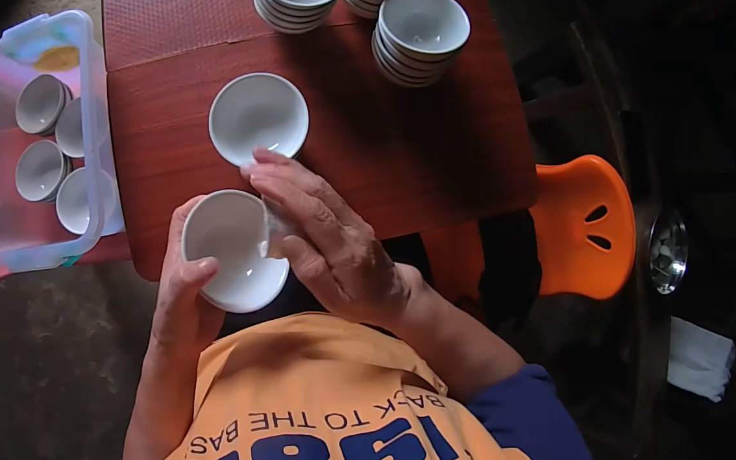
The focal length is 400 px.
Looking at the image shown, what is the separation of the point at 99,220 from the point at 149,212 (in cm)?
7.0

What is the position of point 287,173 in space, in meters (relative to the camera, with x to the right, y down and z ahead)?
(-0.052, -0.036, 0.253)

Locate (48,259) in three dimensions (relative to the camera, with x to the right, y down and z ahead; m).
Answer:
(-0.375, 0.038, 0.362)

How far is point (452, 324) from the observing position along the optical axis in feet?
1.127

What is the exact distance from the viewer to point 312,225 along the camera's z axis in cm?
24.6

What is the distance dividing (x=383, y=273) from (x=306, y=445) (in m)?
0.134

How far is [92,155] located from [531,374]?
53.8 centimetres

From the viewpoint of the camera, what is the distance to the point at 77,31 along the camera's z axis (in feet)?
1.160

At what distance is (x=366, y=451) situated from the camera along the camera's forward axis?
255 mm

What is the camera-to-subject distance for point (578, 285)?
0.758m

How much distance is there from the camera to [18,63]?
1.270 ft

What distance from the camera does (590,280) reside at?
2.405 feet

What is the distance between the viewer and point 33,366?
0.799 meters

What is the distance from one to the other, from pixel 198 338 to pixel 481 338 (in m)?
0.258

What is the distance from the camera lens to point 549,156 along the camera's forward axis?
102.4 centimetres

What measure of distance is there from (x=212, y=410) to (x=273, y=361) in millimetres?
86

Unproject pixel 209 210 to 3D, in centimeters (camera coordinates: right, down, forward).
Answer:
(-13.5, -1.7, 32.3)

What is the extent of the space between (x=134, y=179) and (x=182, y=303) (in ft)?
0.804
